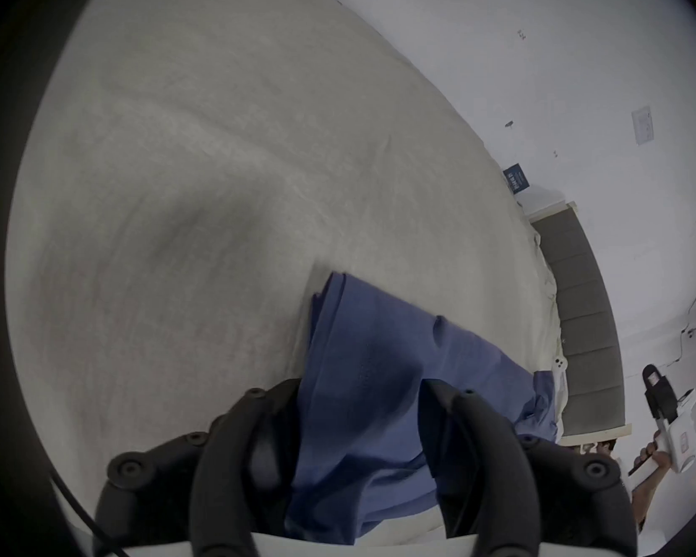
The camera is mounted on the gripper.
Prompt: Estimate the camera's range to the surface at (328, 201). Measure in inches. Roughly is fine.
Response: 6 inches

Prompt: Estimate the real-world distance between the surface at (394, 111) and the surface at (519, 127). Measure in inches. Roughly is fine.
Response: 39 inches

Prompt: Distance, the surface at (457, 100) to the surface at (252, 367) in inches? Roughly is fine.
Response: 45 inches

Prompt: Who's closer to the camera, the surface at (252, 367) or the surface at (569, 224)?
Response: the surface at (252, 367)

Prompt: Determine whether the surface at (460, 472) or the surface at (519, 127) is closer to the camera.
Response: the surface at (460, 472)

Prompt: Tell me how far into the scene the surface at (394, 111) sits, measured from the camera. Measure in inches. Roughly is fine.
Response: 10 inches

